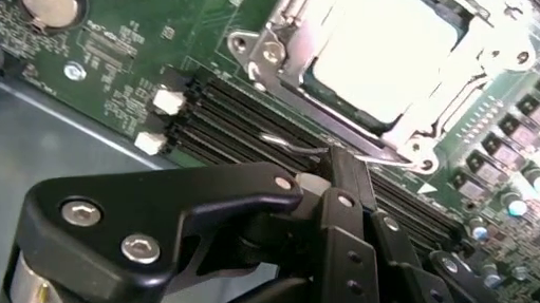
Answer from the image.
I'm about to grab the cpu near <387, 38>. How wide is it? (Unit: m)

0.043 m wide.

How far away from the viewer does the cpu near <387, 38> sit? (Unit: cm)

It's about 15.1 cm away.

